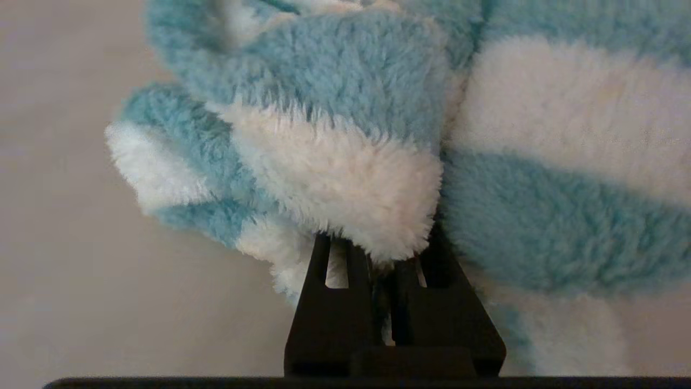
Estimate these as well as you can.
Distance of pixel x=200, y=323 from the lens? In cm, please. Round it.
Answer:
Maybe 11 cm.
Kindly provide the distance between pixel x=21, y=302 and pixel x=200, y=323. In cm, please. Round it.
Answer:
My estimate is 5 cm.
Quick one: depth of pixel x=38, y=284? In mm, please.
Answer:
Roughly 107 mm.
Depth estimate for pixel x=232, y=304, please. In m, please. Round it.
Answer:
Roughly 0.12 m from the viewpoint.
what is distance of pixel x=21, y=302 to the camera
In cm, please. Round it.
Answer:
Approximately 10 cm.
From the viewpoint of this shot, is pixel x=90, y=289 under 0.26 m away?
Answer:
yes
